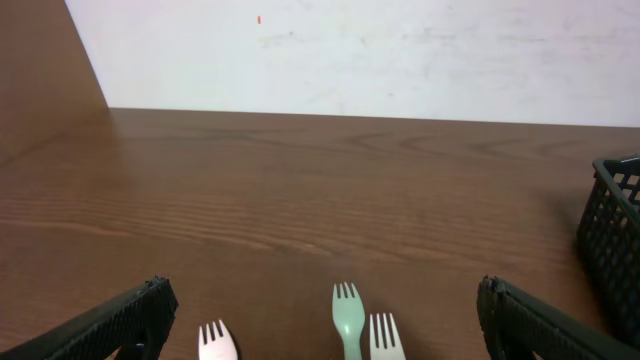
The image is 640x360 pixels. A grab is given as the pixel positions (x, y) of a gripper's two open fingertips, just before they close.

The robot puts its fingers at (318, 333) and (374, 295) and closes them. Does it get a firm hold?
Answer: Yes

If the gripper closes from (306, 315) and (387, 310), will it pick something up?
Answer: Yes

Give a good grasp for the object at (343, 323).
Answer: [[319, 311], [375, 312]]

